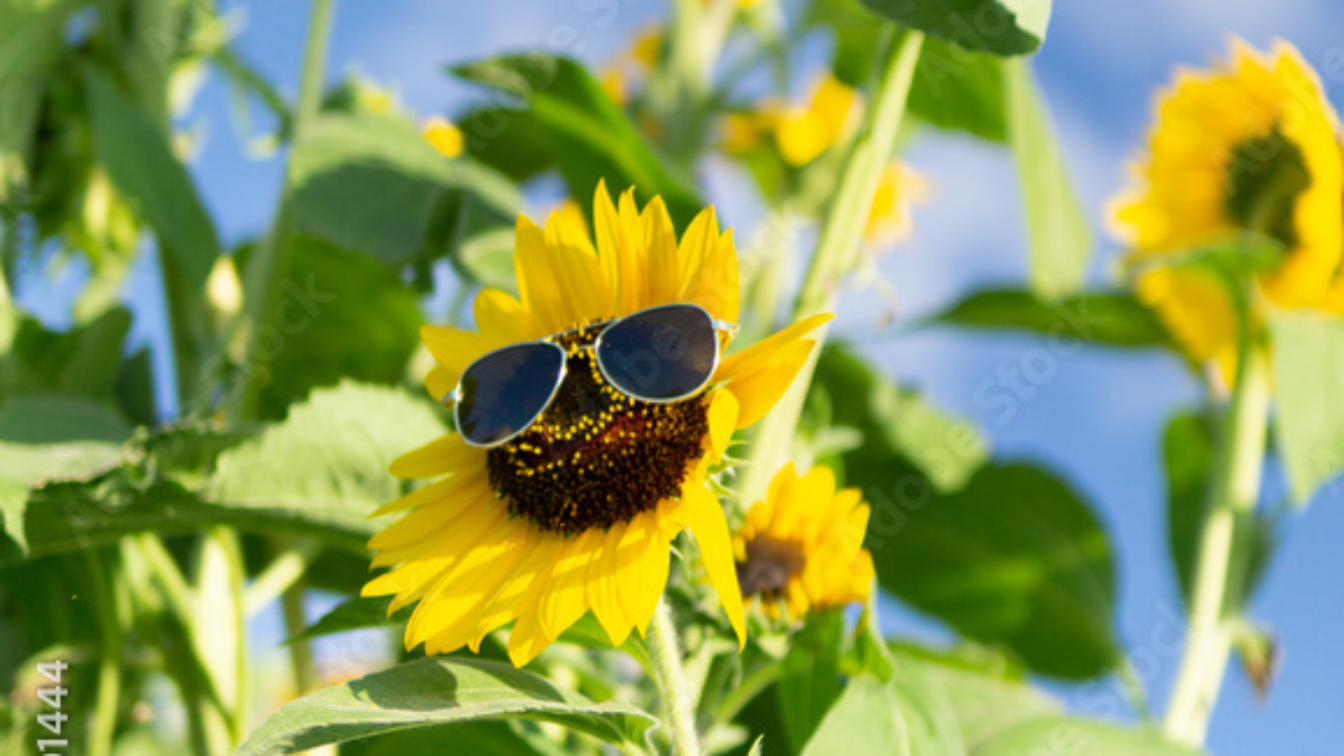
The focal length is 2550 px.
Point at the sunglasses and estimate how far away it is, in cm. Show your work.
Position in the image: (617, 357)
Edges: (452, 405), (735, 329)
Size in pixels = sqrt((735 - 452)^2 + (405 - 329)^2) = 293 px
Physical size ≈ 12.1 cm
Depth = focal length * physical size / size in pixels = 2550 * 12.1 / 293 = 105.3 cm
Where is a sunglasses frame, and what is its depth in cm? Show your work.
Position in the image: (596, 366)
Edges: (452, 410), (735, 324)
Size in pixels = sqrt((735 - 452)^2 + (410 - 324)^2) = 296 px
Physical size ≈ 12.5 cm
Depth = focal length * physical size / size in pixels = 2550 * 12.5 / 296 = 107.7 cm
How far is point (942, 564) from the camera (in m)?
1.77
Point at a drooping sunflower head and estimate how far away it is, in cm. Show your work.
Position in the image: (577, 447)
Edges: (442, 652), (708, 215)
Size in pixels = sqrt((708 - 442)^2 + (652 - 215)^2) = 512 px
Physical size ≈ 21.5 cm
Depth = focal length * physical size / size in pixels = 2550 * 21.5 / 512 = 107.1 cm
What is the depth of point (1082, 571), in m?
1.78
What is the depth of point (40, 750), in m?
1.54
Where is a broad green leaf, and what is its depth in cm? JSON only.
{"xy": [426, 708], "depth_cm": 95.5}
